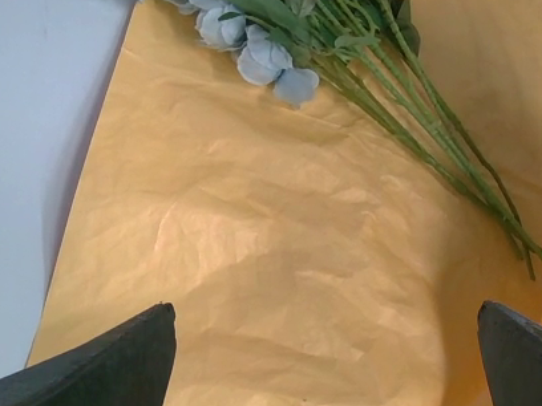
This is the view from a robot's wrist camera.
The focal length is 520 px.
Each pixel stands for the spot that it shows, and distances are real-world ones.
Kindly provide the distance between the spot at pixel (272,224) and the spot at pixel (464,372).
183 mm
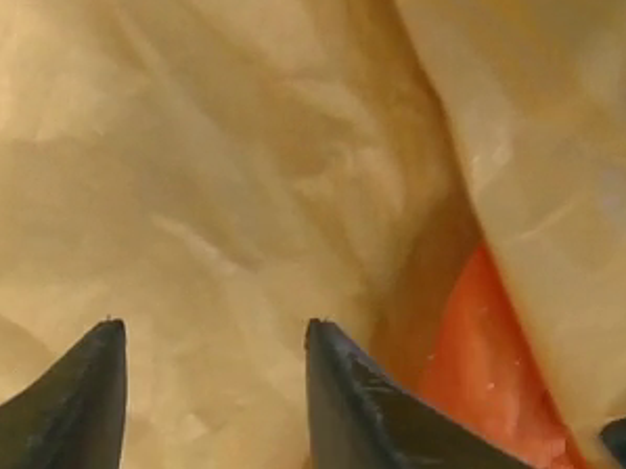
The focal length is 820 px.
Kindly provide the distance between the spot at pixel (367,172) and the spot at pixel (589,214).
76 mm
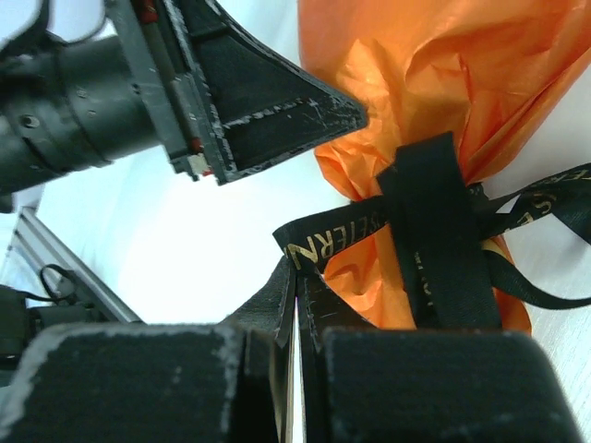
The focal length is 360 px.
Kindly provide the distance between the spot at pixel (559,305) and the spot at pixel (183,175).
336 mm
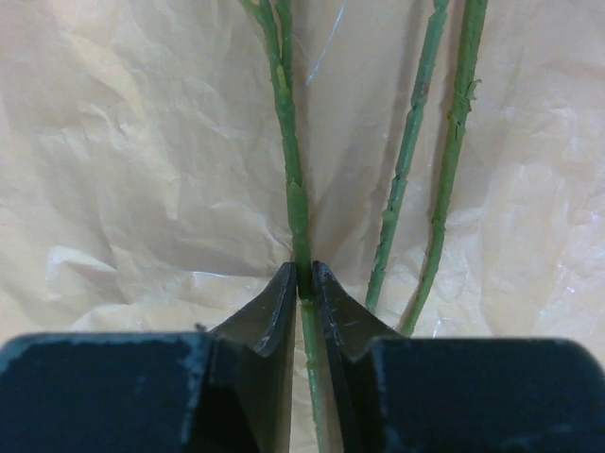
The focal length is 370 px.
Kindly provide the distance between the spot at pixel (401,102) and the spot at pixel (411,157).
20 mm
